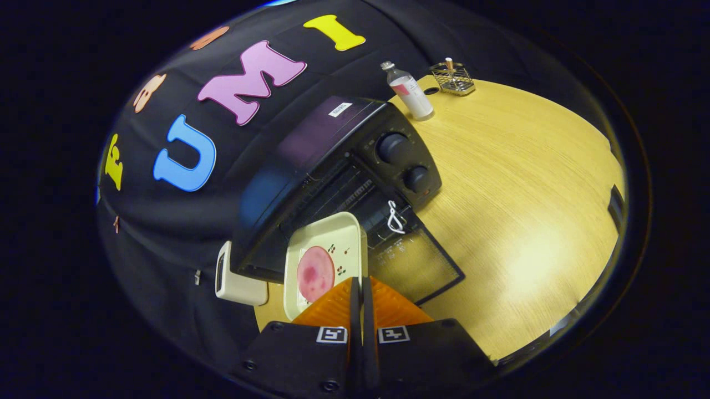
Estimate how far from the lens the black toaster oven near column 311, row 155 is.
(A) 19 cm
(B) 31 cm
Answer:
(A)
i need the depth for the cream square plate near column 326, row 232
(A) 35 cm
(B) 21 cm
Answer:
(B)
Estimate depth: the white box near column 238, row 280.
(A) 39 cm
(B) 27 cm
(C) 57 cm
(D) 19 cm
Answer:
(A)
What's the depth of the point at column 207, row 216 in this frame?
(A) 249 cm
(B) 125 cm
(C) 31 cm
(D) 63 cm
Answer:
(D)
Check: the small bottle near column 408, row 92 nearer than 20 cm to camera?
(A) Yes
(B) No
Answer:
(B)
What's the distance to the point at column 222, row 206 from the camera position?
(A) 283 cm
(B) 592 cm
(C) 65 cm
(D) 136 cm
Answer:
(C)
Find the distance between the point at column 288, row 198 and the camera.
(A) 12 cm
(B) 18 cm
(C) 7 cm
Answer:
(B)
